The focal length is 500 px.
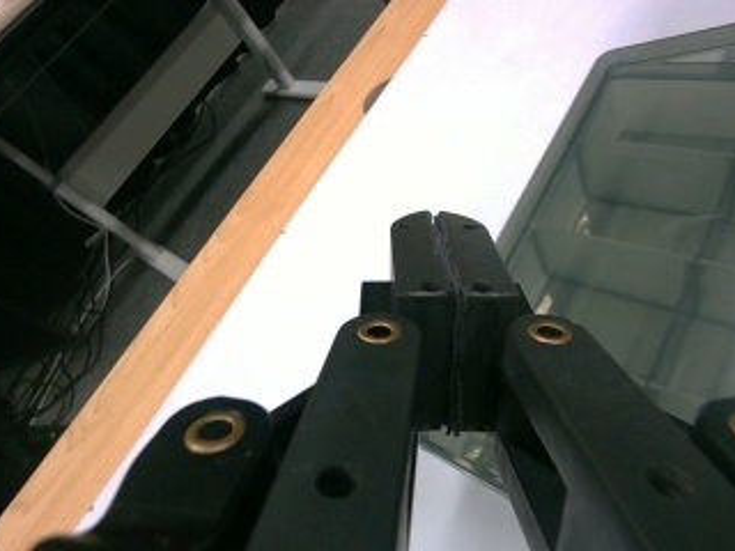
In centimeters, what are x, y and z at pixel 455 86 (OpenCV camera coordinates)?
(6.2, -13.2, 34.4)

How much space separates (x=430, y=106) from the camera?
1.129ft

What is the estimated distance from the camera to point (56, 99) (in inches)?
61.26

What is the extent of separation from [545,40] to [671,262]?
0.210 metres

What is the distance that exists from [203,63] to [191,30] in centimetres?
9.6

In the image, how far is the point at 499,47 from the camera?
345 mm

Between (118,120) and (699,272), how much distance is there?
5.385 ft

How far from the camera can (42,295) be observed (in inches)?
67.67

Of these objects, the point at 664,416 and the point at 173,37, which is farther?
the point at 173,37

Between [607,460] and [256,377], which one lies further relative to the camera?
[256,377]

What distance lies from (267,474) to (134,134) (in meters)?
1.695

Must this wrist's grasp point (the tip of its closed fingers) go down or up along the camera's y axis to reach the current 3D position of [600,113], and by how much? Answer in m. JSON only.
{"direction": "up", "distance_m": 0.081}

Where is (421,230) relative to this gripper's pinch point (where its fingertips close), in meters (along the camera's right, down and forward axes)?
(-0.005, -0.017, 0.006)

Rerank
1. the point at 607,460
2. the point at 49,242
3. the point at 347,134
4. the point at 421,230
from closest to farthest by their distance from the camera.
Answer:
the point at 607,460, the point at 421,230, the point at 347,134, the point at 49,242

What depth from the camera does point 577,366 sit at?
6.8 cm

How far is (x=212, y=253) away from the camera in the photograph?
0.408 meters

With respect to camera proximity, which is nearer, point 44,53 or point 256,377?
point 256,377

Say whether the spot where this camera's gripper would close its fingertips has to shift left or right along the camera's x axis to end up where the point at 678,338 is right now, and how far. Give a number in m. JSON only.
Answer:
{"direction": "right", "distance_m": 0.094}

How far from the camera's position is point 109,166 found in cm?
150.8

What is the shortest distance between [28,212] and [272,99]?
0.892m

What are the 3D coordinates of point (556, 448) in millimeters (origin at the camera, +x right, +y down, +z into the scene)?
(24, 22, 61)

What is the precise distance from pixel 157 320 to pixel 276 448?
36.2 centimetres

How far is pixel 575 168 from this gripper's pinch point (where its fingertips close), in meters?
0.140

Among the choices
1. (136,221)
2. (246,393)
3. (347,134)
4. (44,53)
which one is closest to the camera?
(246,393)

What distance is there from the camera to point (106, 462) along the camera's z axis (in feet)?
1.110

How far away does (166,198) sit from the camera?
6.108ft

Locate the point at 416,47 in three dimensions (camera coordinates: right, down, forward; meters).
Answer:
(0.040, -0.182, 0.393)
